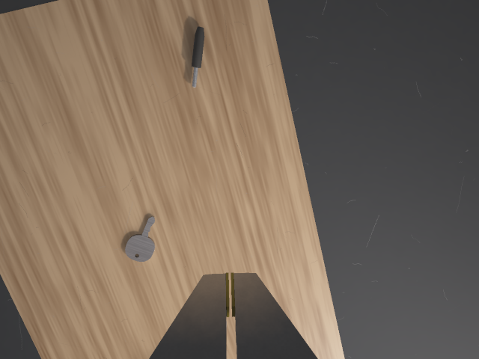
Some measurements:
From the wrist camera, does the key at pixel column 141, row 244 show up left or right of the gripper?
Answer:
left
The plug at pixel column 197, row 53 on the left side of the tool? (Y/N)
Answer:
Y
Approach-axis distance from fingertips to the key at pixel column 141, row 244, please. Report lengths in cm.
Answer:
16.2cm
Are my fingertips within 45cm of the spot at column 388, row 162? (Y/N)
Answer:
Y
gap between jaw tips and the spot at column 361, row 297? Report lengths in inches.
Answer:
12.2in
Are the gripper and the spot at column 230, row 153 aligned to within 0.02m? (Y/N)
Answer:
N
